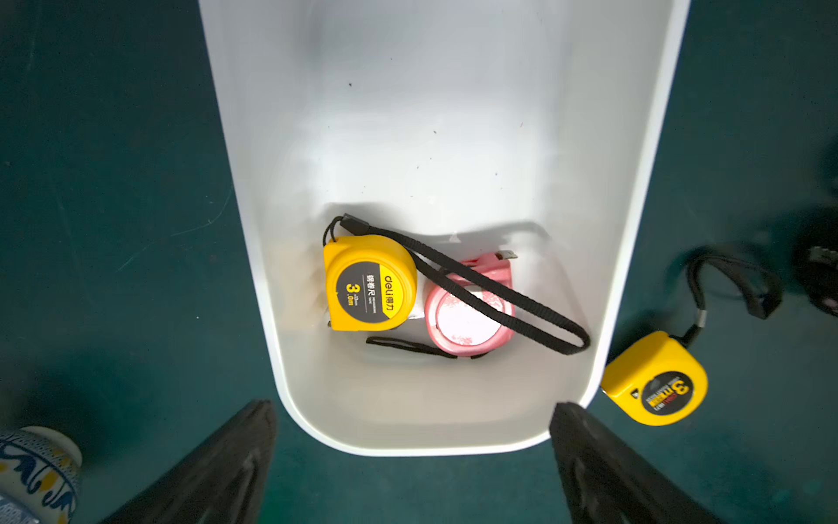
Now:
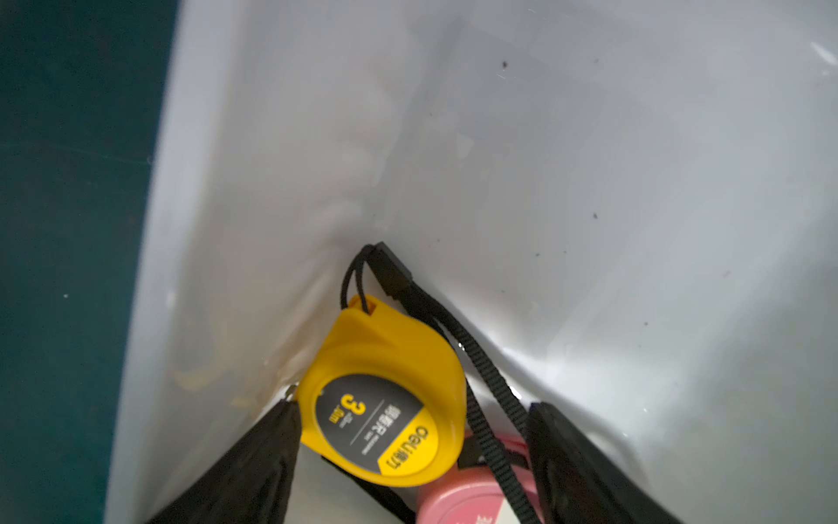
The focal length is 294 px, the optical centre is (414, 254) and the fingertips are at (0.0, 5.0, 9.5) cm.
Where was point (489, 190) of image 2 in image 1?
[375, 147]
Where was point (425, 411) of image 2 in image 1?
[381, 266]
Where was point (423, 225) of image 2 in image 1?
[353, 184]
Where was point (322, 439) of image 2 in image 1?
[353, 319]
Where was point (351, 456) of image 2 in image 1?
[371, 319]
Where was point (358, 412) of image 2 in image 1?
[358, 290]
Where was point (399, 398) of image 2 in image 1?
[367, 269]
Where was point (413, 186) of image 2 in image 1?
[339, 167]
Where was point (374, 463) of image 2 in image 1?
[382, 315]
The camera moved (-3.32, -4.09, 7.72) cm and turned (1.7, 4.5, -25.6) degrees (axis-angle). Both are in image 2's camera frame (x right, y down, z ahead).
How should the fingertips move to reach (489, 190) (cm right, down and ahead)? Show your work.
Same point in image 1: (375, 147)
Lens distortion: small
With the camera's turn undone = (375, 147) rotated by (-1.7, -4.5, 25.6) degrees = (401, 144)
Parallax in x = 401 - 489 = -88 px
Pixels from centre = 401 - 414 = -13 px
Depth = (focal length × move right - pixels from centre × move ahead) / parallax = (294 × (-3.32) - (-13) × 7.72) / (-88) = (-976.08 - (-100.36)) / (-88) = -875.72 / (-88) = 10.0 cm
Right of the camera ≈ 2.5 cm
Down from the camera ≈ -2.0 cm
Offset = (right, down, depth) - fingertips = (2.5, -2.0, 10.0) - (0.0, 5.0, 9.5) = (2.5, -7.0, 0.5) cm
If I closed now, would that point be between the fingertips? no
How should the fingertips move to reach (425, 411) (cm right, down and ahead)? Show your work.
Same point in image 1: (381, 266)
Lens distortion: small
With the camera's turn undone = (381, 266) rotated by (-1.7, -4.5, 25.6) degrees = (354, 254)
Parallax in y = 254 - 411 = -157 px
Pixels from centre = 254 - 254 = 0 px
Depth = (focal length × move down - pixels from centre × move ahead) / parallax = (294 × (-4.09) - 0 × 7.72) / (-157) = (-1202.46 - 0) / (-157) = -1202.46 / (-157) = 7.7 cm
Right of the camera ≈ 0.3 cm
Down from the camera ≈ 3.8 cm
Offset = (right, down, depth) - fingertips = (0.3, 3.8, 7.7) - (0.0, 5.0, 9.5) = (0.3, -1.2, -1.8) cm
If I closed now, would that point be between the fingertips? no
